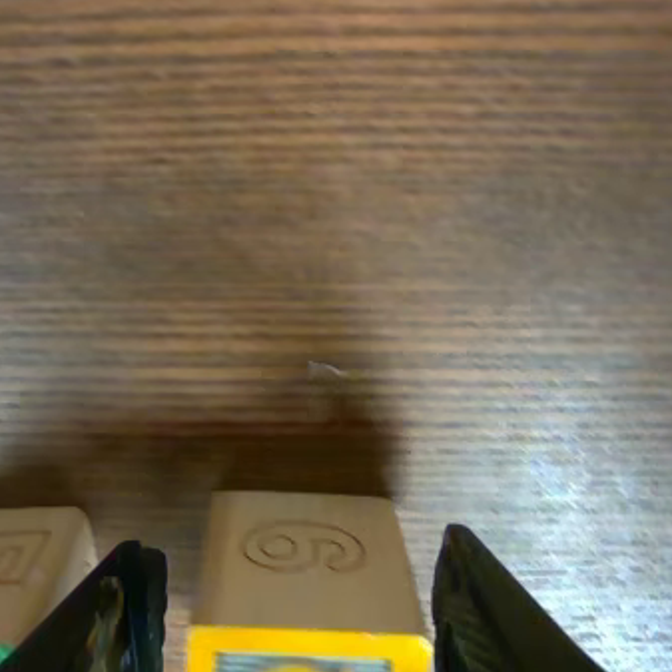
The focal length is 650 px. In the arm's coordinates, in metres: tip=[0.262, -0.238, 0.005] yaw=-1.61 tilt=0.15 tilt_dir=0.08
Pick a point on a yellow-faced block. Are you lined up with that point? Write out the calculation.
Yellow-faced block: pixel (302, 583)
Spot straight below the gripper: (269, 575)
Error right in the picture: about 0.004 m
Error up in the picture: about 0.008 m
Picture right, in the arm's axes = (cos(yaw), sin(yaw)) = (cos(-1.61), sin(-1.61)) = (-0.039, -0.999)
Picture up, in the arm's axes = (-sin(yaw), cos(yaw)) = (0.999, -0.039)
Move = error right * picture right + error up * picture up = 0.004 * (-0.039, -0.999) + 0.008 * (0.999, -0.039) = (0.008, -0.004) m
Goal = tip + move = (0.262, -0.238) + (0.008, -0.004) = (0.270, -0.242) m
Distance to move = sqrt(0.008^2 + (-0.004)^2) = 0.009 m
Lined up (within 0.02 m)? 0.009 < 0.02, so yes
